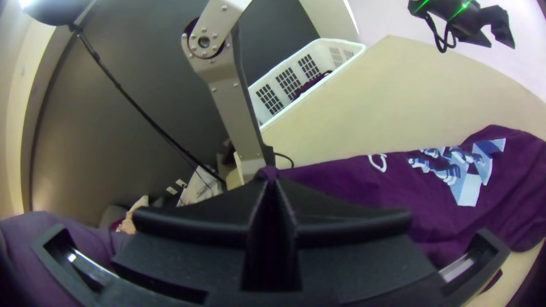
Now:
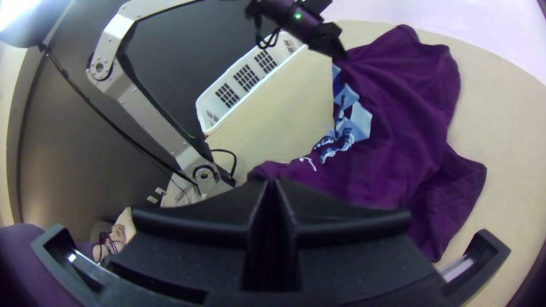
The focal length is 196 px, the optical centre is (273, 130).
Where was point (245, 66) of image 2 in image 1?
[289, 69]
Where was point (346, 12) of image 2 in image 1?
[392, 27]
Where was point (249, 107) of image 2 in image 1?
[300, 111]
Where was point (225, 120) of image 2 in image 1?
[274, 122]
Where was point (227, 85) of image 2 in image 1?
[268, 86]
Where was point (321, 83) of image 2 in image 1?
[376, 97]
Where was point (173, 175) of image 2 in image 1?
[198, 168]
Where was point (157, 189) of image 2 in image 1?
[178, 181]
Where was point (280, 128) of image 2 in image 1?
[337, 137]
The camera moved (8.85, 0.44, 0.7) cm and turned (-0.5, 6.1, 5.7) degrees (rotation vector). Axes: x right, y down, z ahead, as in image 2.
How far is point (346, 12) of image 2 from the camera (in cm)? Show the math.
Match in image 1: (392, 27)
Lens distortion: too large to triangulate
Depth by eye ≈ 74.7 cm
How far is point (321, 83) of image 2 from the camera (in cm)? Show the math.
Match in image 1: (376, 97)
Lens distortion: too large to triangulate
Depth by eye ≈ 48.1 cm
